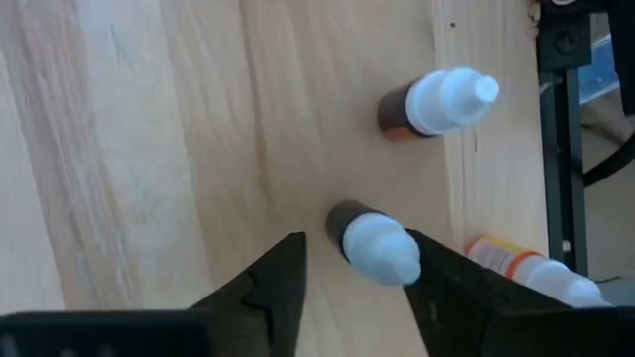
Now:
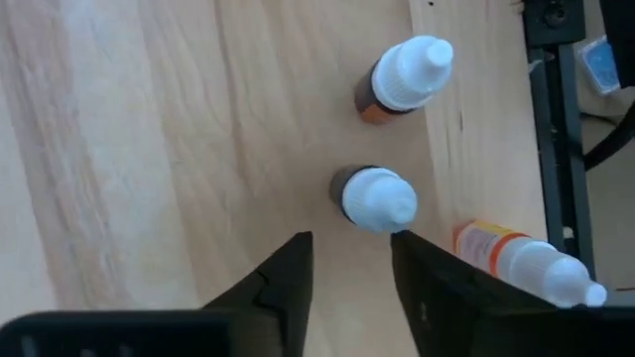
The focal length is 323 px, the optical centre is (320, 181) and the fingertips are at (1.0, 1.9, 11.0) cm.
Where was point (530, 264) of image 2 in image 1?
[547, 283]
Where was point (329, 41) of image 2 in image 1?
[355, 59]
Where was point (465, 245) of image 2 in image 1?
[478, 260]
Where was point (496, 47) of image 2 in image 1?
[511, 69]
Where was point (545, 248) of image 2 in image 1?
[558, 268]
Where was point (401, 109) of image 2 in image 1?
[430, 134]
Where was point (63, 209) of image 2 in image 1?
[77, 223]
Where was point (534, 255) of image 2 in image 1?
[551, 276]
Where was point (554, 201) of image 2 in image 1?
[555, 216]
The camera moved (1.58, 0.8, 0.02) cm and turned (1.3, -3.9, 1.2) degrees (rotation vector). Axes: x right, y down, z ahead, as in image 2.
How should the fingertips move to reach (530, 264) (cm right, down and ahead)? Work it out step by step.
In image 1: (547, 283)
Lens distortion: small
Without the rotation = (547, 283) rotated by (-1.3, 3.9, -1.2) degrees = (586, 291)
Shift in x = 586 - 530 = 56 px
Pixels from centre = 586 - 320 = 266 px
Depth = (focal length · move right - pixels from centre · move ahead) / shift = (323 · 1.58 - 266 · 0.02) / 56 = (510.34 - 5.32) / 56 = 505.02 / 56 = 9.0 cm
Right of the camera = (x - centre x) · depth / focal length = (530 - 320) · 9.0 / 323 = 5.9 cm
Down from the camera = (y - centre y) · depth / focal length = (264 - 181) · 9.0 / 323 = 2.3 cm
From the fingertips = (right, down, depth) - fingertips = (5.9, 2.3, 9.0) - (1.0, 1.9, 11.0) = (4.9, 0.4, -2.0) cm
Is that point where the fingertips would close? maybe
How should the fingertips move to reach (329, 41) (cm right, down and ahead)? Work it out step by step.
In image 1: (355, 59)
Lens distortion: small
Without the rotation = (355, 59) rotated by (-1.3, 3.9, -1.2) degrees = (375, 65)
Shift in x = 375 - 329 = 46 px
Pixels from centre = 375 - 320 = 55 px
Depth = (focal length · move right - pixels from centre · move ahead) / shift = (323 · 1.58 - 55 · 0.02) / 46 = (510.34 - 1.1) / 46 = 509.24 / 46 = 11.1 cm
Right of the camera = (x - centre x) · depth / focal length = (329 - 320) · 11.1 / 323 = 0.3 cm
Down from the camera = (y - centre y) · depth / focal length = (41 - 181) · 11.1 / 323 = -4.8 cm
From the fingertips = (right, down, depth) - fingertips = (0.3, -4.8, 11.1) - (1.0, 1.9, 11.0) = (-0.7, -6.7, 0.1) cm
Is that point where the fingertips would close? no
